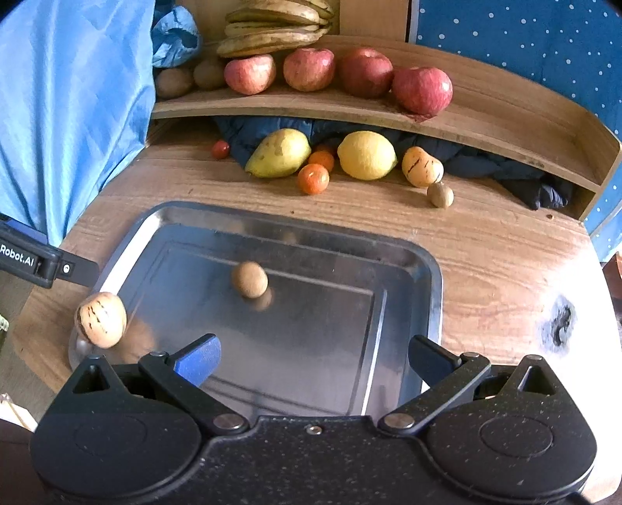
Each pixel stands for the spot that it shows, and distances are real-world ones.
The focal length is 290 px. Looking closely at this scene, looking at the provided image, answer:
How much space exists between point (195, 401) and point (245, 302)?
0.170 metres

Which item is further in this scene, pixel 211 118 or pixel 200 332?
pixel 211 118

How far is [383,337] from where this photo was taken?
210 mm

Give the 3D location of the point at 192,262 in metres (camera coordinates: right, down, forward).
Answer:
(-0.112, -0.005, 0.252)

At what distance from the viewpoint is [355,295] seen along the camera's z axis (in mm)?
230

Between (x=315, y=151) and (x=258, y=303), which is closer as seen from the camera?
(x=258, y=303)

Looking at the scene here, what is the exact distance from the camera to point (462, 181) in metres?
0.316

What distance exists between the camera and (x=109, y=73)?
25.1 cm

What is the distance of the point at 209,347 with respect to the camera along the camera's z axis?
109 millimetres

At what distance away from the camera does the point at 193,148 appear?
0.368 meters

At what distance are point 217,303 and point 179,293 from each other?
0.039 m

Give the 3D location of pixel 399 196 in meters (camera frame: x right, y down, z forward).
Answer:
(0.093, -0.078, 0.299)

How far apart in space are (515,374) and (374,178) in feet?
0.862

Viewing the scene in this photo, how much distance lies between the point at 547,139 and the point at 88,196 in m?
0.631

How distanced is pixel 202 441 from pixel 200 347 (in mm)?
59

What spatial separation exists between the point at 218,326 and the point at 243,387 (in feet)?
0.177

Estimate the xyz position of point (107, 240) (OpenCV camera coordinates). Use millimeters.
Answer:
(-240, -32, 273)

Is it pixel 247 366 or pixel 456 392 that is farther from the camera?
pixel 247 366

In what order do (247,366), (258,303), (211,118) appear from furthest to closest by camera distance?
(211,118), (258,303), (247,366)

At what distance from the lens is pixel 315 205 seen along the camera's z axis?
292 millimetres

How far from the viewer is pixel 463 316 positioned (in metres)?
0.217

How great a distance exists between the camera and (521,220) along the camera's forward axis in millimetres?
278

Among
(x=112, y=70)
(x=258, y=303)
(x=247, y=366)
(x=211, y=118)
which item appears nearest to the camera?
(x=247, y=366)
